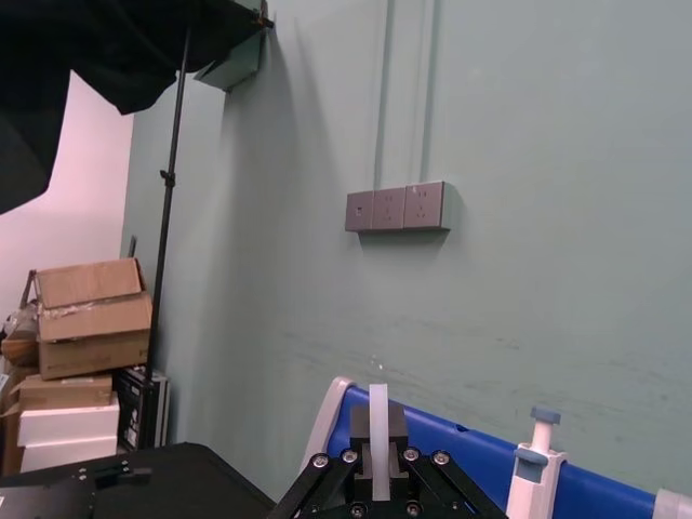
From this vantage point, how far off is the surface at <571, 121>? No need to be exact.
66 cm.

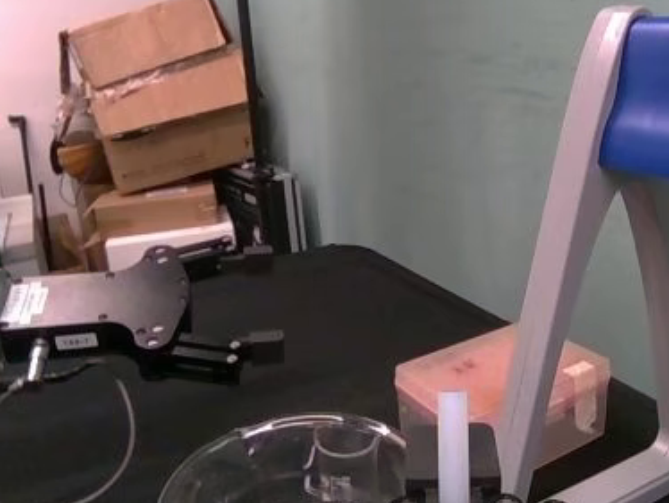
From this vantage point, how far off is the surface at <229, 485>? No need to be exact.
29 cm.

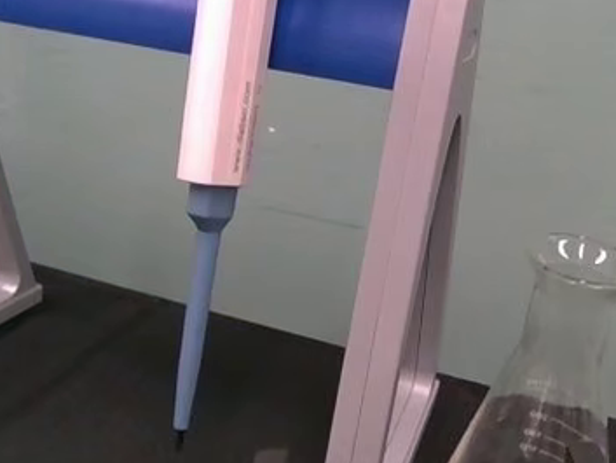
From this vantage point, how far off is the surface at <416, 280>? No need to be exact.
26 cm.

